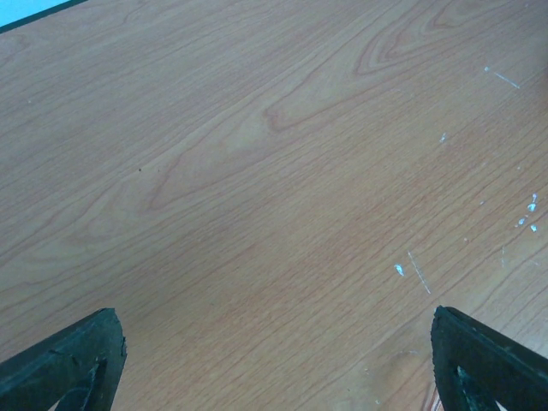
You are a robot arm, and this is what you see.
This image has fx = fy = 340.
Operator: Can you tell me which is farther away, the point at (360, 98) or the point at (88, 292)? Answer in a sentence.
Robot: The point at (360, 98) is more distant.
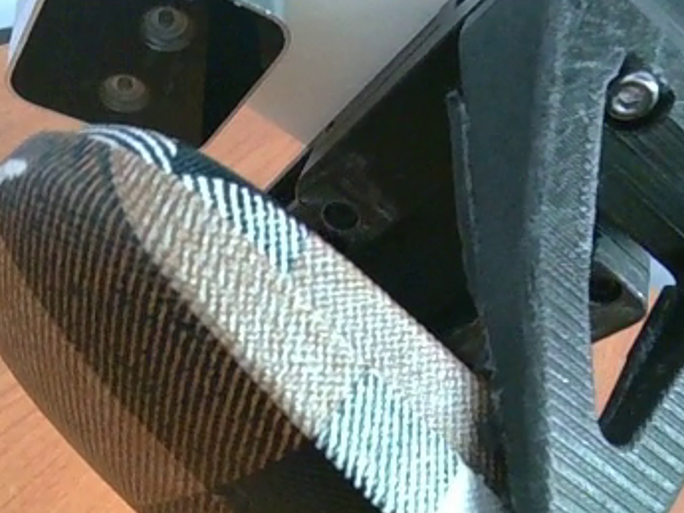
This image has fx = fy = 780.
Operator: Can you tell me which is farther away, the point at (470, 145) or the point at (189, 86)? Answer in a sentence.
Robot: The point at (189, 86) is more distant.
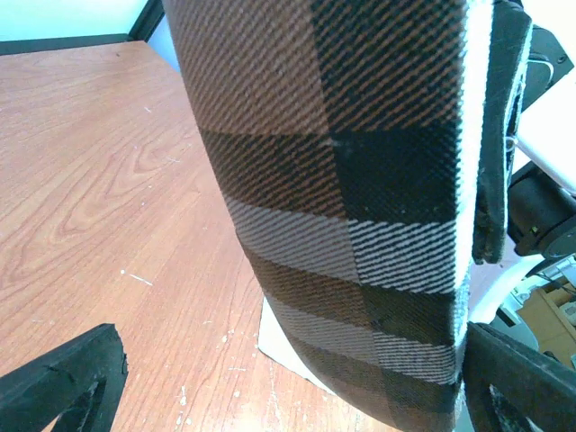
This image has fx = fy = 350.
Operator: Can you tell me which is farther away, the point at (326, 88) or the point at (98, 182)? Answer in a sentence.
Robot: The point at (98, 182) is more distant.
